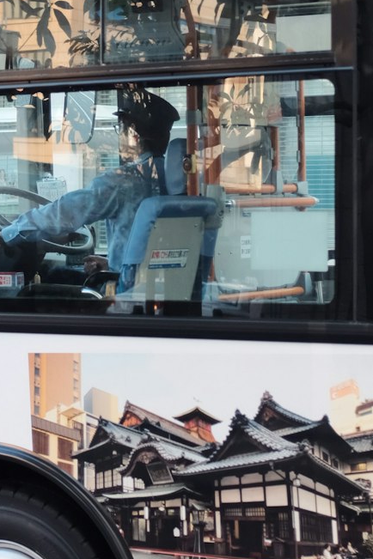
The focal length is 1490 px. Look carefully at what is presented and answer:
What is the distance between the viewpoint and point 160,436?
4.49 meters

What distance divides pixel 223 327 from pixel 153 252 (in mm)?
329

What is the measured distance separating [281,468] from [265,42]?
122 cm

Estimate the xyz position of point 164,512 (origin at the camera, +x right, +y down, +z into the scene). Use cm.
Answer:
(-7, 69, 452)

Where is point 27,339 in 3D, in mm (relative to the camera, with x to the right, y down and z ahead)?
(-498, 189, 4695)

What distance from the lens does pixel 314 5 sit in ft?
13.9

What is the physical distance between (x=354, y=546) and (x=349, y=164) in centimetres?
106

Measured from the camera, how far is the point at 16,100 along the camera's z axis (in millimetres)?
4672

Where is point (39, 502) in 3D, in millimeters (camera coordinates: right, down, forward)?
(-465, 706, 4764)

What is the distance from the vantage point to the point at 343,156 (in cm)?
421

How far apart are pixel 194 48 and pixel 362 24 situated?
511 mm

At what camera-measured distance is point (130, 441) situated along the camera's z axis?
179 inches

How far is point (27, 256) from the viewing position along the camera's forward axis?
4723 millimetres

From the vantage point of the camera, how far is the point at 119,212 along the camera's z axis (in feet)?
14.9

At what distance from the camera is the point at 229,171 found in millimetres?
4351

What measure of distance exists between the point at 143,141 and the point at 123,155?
0.08 m

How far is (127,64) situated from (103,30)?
0.14m

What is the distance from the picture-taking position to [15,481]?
4.86 m
